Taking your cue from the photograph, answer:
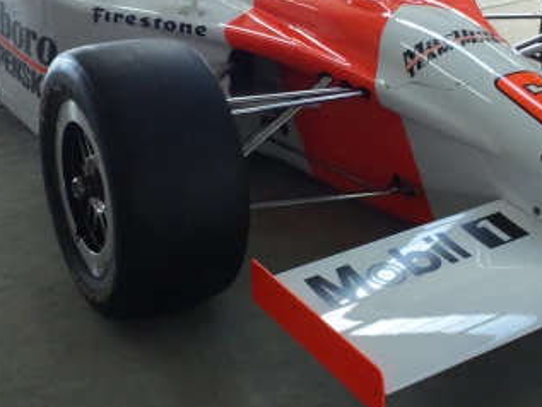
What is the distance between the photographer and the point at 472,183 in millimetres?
2843

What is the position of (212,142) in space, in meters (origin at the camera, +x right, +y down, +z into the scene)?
(-0.14, -0.15, 2.63)

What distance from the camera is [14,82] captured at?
440 centimetres

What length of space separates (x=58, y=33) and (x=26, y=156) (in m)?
0.56

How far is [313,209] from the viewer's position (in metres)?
3.64

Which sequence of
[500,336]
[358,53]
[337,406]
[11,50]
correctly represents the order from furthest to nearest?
1. [11,50]
2. [358,53]
3. [337,406]
4. [500,336]

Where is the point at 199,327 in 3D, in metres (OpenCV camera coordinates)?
(-0.20, 0.34, 2.98)

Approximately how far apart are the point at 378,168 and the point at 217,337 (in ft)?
2.41

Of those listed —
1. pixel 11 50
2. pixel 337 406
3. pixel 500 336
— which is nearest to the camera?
pixel 500 336

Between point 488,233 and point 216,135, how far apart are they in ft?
2.40

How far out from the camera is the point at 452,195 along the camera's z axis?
9.65ft

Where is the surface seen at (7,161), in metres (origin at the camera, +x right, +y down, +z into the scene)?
(-1.04, -0.17, 4.24)

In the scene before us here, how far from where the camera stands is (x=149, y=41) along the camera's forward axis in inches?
111

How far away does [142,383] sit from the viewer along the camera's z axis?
2.76m

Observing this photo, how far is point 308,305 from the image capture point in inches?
90.7

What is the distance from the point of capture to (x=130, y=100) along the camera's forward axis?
2.63m

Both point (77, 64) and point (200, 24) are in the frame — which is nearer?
point (77, 64)

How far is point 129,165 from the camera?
260cm

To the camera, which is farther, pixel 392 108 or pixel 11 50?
pixel 11 50

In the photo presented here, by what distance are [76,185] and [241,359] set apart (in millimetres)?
691

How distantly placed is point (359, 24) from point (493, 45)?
0.42 metres

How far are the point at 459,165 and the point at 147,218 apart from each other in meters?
0.88

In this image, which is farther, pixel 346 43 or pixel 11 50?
pixel 11 50
